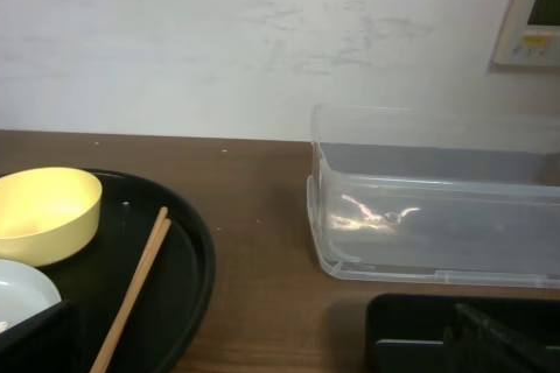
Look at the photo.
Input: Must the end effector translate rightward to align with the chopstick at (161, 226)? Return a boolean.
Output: False
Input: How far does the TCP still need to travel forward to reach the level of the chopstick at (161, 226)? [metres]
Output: Approx. 0.259m
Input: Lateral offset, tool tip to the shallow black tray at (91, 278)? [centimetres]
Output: Left 15.3cm
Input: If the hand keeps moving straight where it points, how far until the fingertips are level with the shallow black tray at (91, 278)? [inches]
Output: Approx. 7.7in
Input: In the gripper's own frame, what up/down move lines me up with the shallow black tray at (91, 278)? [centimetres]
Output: Down 14.4cm
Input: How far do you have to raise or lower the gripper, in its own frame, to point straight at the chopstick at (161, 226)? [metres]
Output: Down 0.129m
